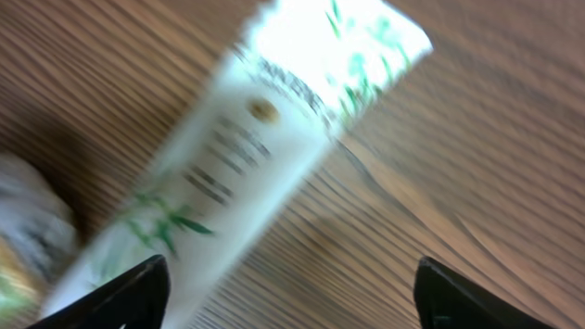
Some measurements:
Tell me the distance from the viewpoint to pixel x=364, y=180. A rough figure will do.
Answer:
~6 in
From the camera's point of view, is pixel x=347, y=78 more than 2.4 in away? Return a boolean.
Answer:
true
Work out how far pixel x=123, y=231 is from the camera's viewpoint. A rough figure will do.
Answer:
~6 in
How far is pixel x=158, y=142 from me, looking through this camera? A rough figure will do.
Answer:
~6 in
